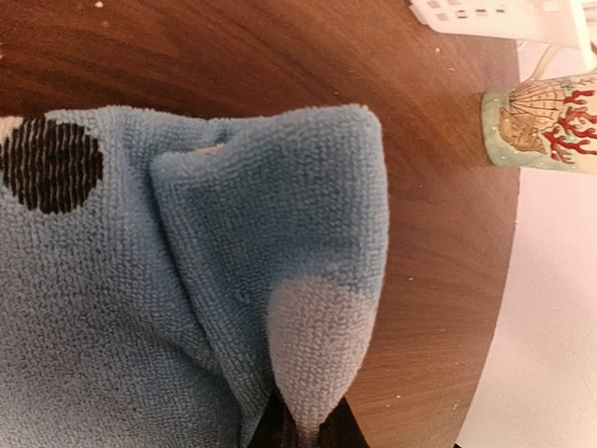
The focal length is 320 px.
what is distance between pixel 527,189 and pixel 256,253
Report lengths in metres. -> 0.413
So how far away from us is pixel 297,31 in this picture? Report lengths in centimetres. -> 11.6
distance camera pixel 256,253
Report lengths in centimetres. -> 7.6
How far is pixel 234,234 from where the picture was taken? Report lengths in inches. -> 3.0
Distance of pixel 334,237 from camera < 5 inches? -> Yes
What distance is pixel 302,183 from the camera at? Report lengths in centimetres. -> 6.6
